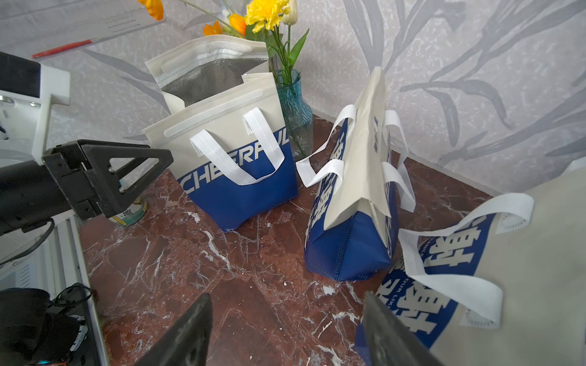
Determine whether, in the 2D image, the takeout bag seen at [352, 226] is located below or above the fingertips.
In the 2D image, the takeout bag seen at [352, 226] is above the fingertips.
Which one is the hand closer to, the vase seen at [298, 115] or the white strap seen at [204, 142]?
closer: the white strap
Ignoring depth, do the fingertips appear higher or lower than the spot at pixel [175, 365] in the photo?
In the photo, the fingertips appear higher than the spot at pixel [175, 365].
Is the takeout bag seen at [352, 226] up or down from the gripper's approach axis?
It's down.
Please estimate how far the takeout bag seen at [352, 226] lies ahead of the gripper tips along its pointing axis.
Around 14.3 centimetres forward.
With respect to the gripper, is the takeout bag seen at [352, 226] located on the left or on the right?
Right, no doubt.
